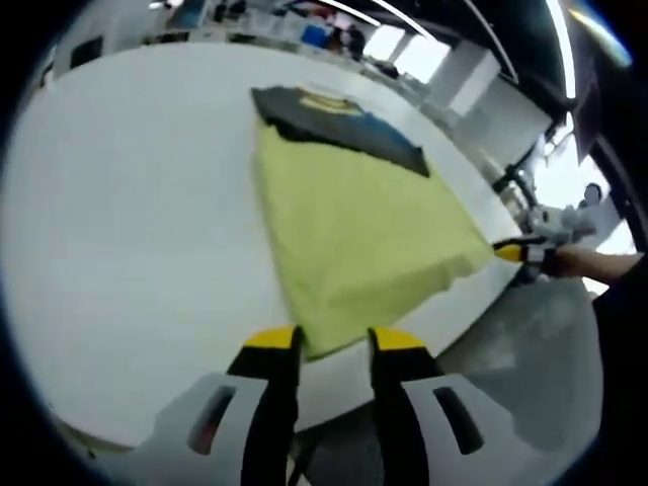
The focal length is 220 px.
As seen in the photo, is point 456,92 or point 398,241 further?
point 456,92

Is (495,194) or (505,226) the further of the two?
(495,194)

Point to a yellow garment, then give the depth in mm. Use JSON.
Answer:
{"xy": [354, 233], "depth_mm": 189}

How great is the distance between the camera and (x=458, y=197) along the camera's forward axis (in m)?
0.383

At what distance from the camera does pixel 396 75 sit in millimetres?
2321

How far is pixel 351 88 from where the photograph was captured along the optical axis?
0.595 metres

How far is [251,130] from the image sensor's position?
8.84 inches

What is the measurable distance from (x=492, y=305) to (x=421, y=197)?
0.647 feet

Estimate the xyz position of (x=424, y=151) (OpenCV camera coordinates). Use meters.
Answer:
(0.234, -0.220, 0.479)

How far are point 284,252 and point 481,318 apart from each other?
0.825 feet

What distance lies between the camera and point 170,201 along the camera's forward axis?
130mm

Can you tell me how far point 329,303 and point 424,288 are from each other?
4.09 inches

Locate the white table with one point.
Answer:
(122, 204)

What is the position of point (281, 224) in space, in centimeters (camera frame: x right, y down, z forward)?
(-3.8, -1.1, 16.0)

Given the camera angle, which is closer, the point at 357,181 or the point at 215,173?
the point at 215,173

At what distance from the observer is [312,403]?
9.9 cm

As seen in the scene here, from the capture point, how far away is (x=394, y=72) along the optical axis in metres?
2.329

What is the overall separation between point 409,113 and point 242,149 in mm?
802

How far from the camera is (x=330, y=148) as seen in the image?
26.1 cm
